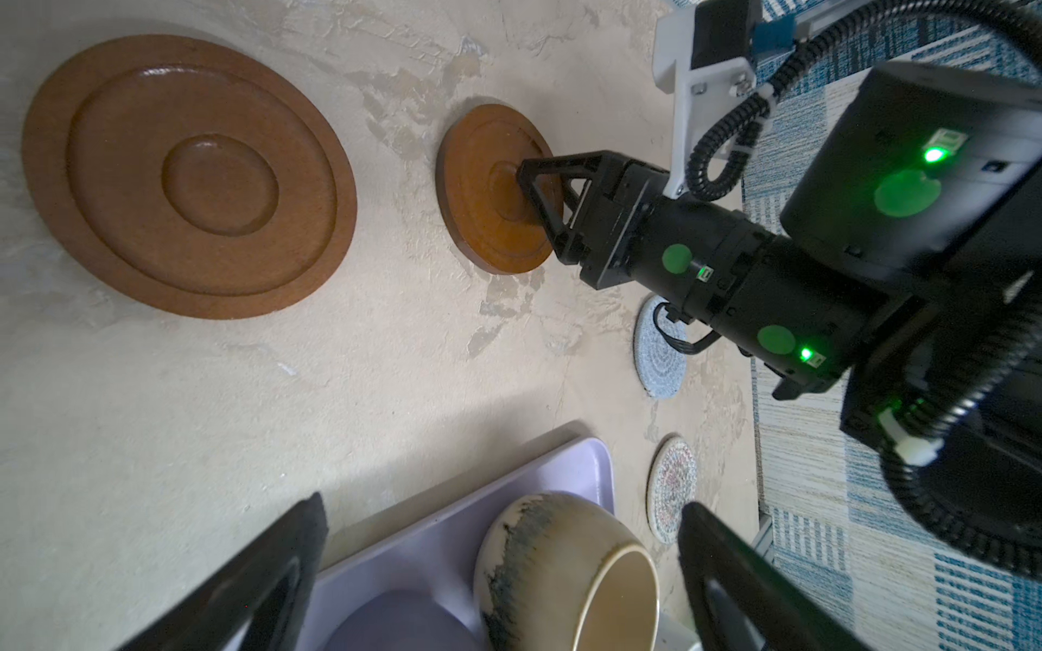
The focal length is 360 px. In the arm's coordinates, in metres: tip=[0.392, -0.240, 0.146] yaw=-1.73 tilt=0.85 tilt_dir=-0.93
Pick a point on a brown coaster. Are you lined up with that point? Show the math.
Brown coaster: at (190, 177)
Spot straight below the gripper: (344, 437)
Gap right in the picture ≈ -0.069 m
Gap up in the picture ≈ 0.110 m
Picture right, in the arm's axes = (cos(yaw), sin(yaw)) = (cos(-1.73), sin(-1.73)) = (-0.159, -0.987)
Picture up, in the arm's axes = (-sin(yaw), cos(yaw)) = (0.987, -0.159)
Move = gap right · picture right + gap up · picture up = -0.069 · (-0.159, -0.987) + 0.110 · (0.987, -0.159) = (0.120, 0.051) m
New position = tip + move = (0.392, -0.240) + (0.120, 0.051) = (0.512, -0.189) m
Length of the move = √(0.120² + 0.051²) = 0.130 m
Lined up (within 0.02 m)? 0.130 ≥ 0.02, so no
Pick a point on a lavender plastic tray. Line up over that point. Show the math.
Lavender plastic tray: at (425, 559)
Spot straight below the gripper: (344, 437)
Gap right in the picture ≈ 0.049 m
Gap up in the picture ≈ -0.073 m
Picture right, in the arm's axes = (cos(yaw), sin(yaw)) = (cos(-1.73), sin(-1.73)) = (-0.159, -0.987)
Picture up, in the arm's axes = (-sin(yaw), cos(yaw)) = (0.987, -0.159)
Move = gap right · picture right + gap up · picture up = 0.049 · (-0.159, -0.987) + (-0.073) · (0.987, -0.159) = (-0.080, -0.037) m
New position = tip + move = (0.392, -0.240) + (-0.080, -0.037) = (0.312, -0.277) m
Length of the move = √((-0.080)² + (-0.037)²) = 0.088 m
Lined up already (within 0.02 m)? 0.088 ≥ 0.02, so no
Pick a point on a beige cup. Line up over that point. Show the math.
Beige cup: at (566, 579)
Spot straight below the gripper: (344, 437)
Gap right in the picture ≈ 0.085 m
Gap up in the picture ≈ -0.063 m
Picture right, in the arm's axes = (cos(yaw), sin(yaw)) = (cos(-1.73), sin(-1.73)) = (-0.159, -0.987)
Picture up, in the arm's axes = (-sin(yaw), cos(yaw)) = (0.987, -0.159)
Move = gap right · picture right + gap up · picture up = 0.085 · (-0.159, -0.987) + (-0.063) · (0.987, -0.159) = (-0.076, -0.074) m
New position = tip + move = (0.392, -0.240) + (-0.076, -0.074) = (0.316, -0.314) m
Length of the move = √((-0.076)² + (-0.074)²) = 0.106 m
Lined up already (within 0.02 m)? 0.106 ≥ 0.02, so no
